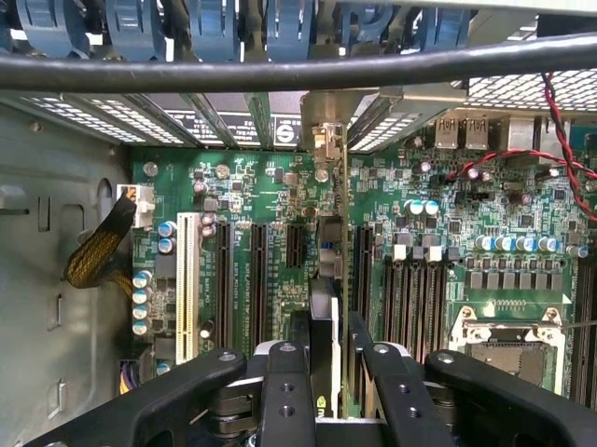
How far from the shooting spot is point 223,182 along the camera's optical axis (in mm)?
216

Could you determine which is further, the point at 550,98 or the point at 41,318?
the point at 41,318

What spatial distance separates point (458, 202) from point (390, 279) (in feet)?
0.207

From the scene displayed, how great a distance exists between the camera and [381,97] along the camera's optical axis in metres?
0.114

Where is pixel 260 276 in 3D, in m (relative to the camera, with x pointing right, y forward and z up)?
(-0.022, 0.216, -0.028)

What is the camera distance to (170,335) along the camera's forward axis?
0.709 ft

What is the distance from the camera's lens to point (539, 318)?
0.228 meters

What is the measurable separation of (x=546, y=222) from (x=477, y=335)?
8.3cm

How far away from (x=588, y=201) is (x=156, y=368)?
0.283 m

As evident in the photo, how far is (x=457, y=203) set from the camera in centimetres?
22.3

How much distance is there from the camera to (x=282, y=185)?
21.8 cm

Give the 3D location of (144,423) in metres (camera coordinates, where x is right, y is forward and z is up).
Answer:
(-0.033, 0.077, -0.042)

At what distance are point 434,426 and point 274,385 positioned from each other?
0.122 feet

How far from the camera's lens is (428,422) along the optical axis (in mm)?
73

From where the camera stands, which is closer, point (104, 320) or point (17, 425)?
point (17, 425)

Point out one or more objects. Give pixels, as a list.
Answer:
- gpu [324,302]

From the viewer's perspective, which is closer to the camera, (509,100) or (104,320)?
(509,100)

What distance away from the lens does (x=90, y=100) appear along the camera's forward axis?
0.387 feet
